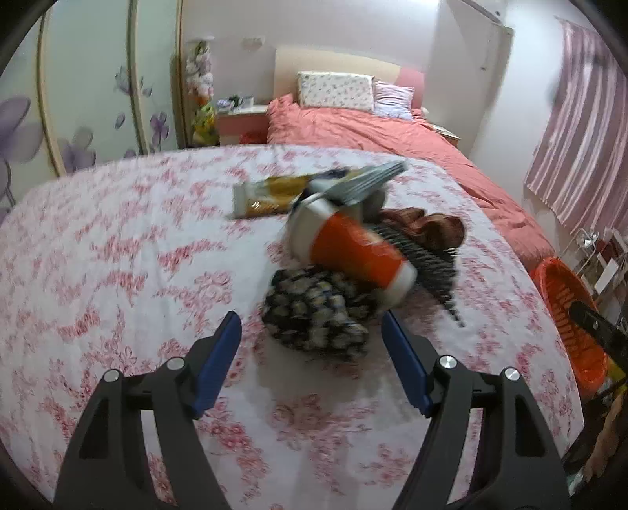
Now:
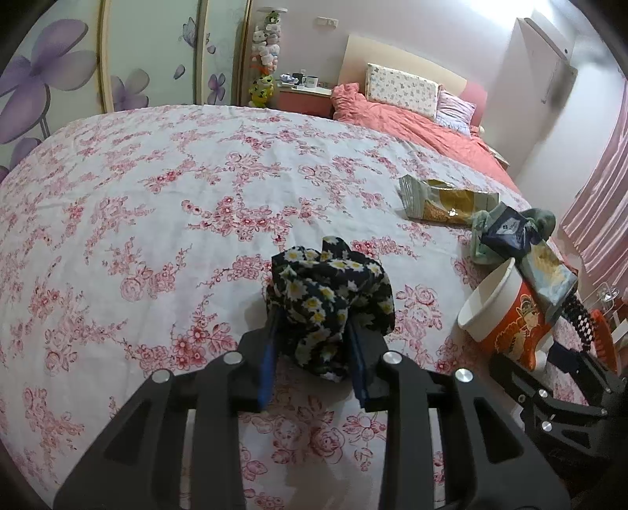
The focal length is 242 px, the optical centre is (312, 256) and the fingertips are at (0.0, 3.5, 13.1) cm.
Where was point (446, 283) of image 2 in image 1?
[249, 264]
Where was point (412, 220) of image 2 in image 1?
[238, 219]
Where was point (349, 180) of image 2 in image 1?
[196, 200]
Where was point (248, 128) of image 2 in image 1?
[141, 177]
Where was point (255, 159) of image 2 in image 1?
[137, 202]
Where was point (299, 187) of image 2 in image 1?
[155, 217]
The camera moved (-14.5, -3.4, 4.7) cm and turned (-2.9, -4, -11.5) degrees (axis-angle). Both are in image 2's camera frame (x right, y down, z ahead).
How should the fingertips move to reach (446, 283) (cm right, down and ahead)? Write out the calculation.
In image 1: (249, 264)
Lens distortion: too large to triangulate
Depth ≈ 16.7 cm
Right of the camera ≈ 10.4 cm
Down from the camera ≈ 2.1 cm
Offset = (right, down, depth) - fingertips = (10.4, 2.1, 16.7) - (0.0, 3.5, 13.1) = (10.4, -1.4, 3.6) cm
Would the fingertips close on that exact spot? no
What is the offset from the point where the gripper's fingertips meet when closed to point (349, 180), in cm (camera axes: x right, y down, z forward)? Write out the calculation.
In image 1: (196, 200)
Lens distortion: too large to triangulate
Depth ≈ 22.8 cm
Right of the camera ≈ 3.7 cm
Down from the camera ≈ -7.5 cm
Offset = (right, down, depth) - fingertips = (3.7, -7.5, 22.8) - (0.0, 3.5, 13.1) = (3.7, -11.0, 9.7) cm
Would the fingertips close on that exact spot? no
